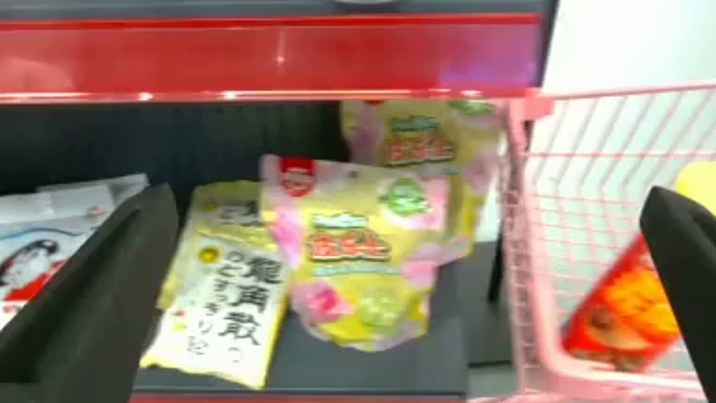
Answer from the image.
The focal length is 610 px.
Please tell me the depth of the point at column 711, row 12 as seen from the camera.
A) 5.323 m
B) 8.434 m
C) 3.360 m
D) 2.121 m
D
Quick one: the point at column 351, row 244 or the point at column 30, row 177, which is farther out from the camera?
A) the point at column 30, row 177
B) the point at column 351, row 244
A
Could you estimate how far the point at column 405, row 390 is from the camera?
A) 0.601 m
B) 2.405 m
C) 4.811 m
D) 1.202 m
A
Depth estimate for the point at column 43, row 194, please.
A) 0.714 m
B) 0.309 m
C) 0.470 m
D) 1.084 m
A
